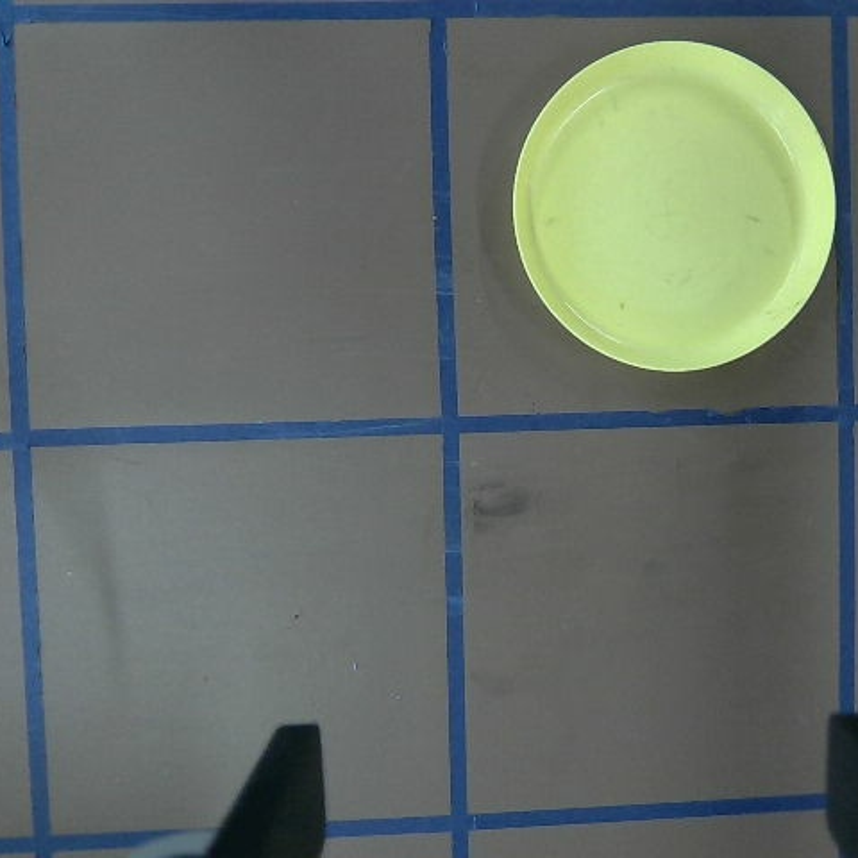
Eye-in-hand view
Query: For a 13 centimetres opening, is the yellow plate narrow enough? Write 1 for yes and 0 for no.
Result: 0
